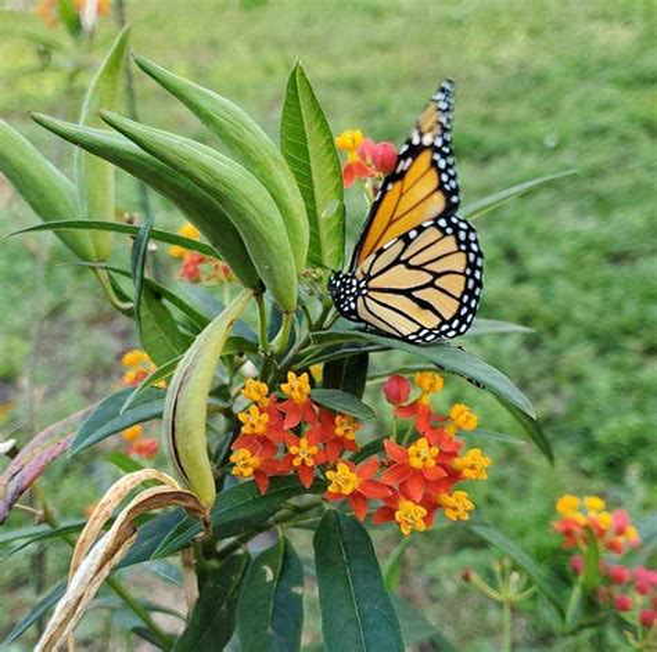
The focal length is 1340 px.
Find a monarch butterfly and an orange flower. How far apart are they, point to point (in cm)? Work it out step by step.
Monarch butterfly: at (415, 242), depth ≈ 34.8 cm
Orange flower: at (355, 485), depth ≈ 32.8 cm
Offset across the image ≈ 6.3 cm
Depth offset = 34.8 - 32.8 = 2.0 cm
Distance = √(offset across the image² + depth offset²) = √(6.3² + 2.0²) = 6.6 cm
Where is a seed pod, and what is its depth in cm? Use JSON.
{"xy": [197, 403], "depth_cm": 28.0}
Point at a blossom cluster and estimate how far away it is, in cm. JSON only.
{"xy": [336, 445], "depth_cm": 33.1}
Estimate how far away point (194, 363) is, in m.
0.283
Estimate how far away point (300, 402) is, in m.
0.324
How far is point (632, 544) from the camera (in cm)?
43.5
